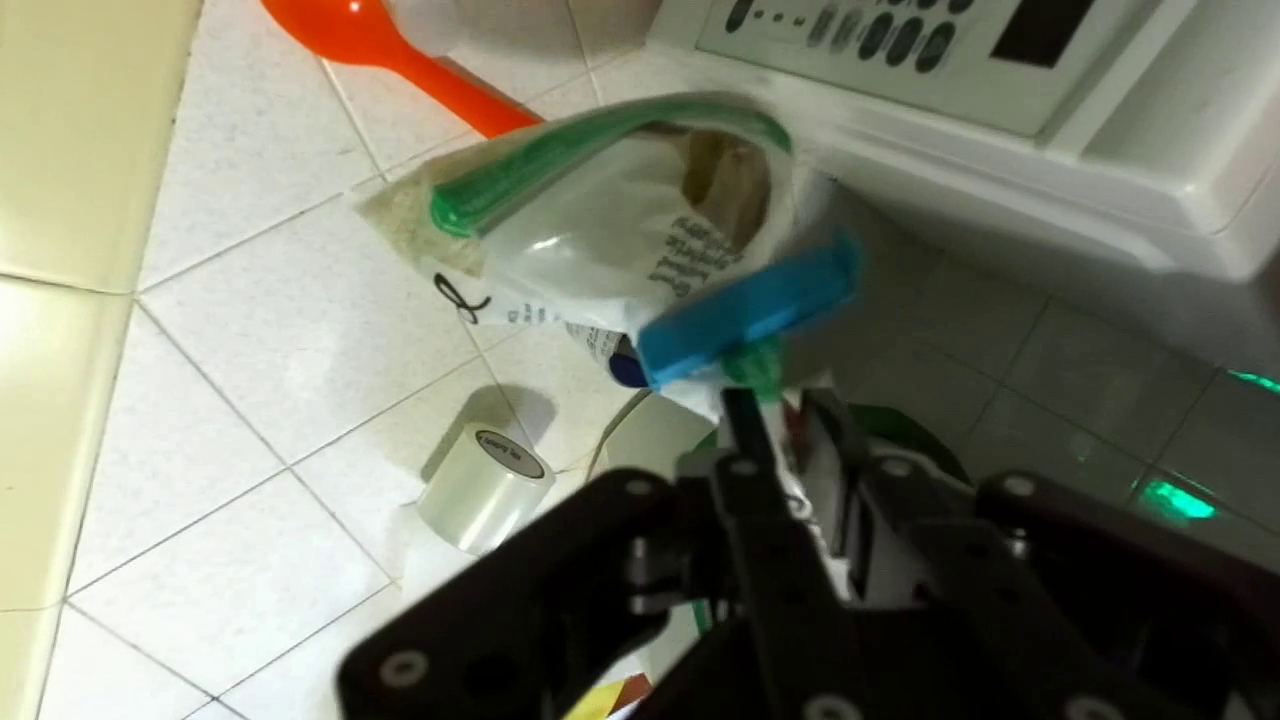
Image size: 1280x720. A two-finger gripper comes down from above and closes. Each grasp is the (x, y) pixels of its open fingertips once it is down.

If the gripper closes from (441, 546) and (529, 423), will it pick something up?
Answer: Yes

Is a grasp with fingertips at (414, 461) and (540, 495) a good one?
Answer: Yes

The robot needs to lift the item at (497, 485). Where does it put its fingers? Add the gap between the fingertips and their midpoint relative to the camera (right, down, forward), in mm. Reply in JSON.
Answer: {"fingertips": [[411, 536], [555, 442]], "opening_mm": 90, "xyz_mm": [-88, 68, 400]}

